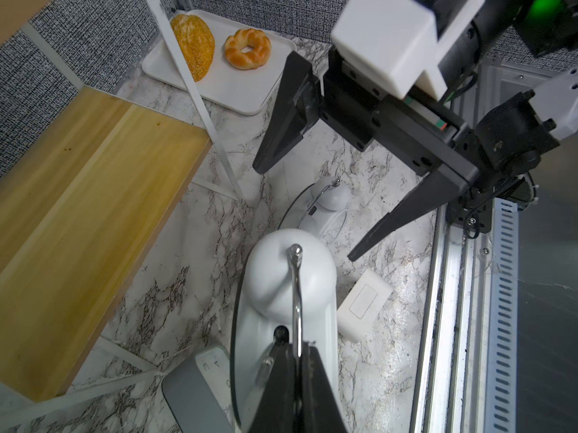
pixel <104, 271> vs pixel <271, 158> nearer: Pixel <271, 158>.
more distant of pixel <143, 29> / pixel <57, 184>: Pixel <143, 29>.
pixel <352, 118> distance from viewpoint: 17.7 cm.
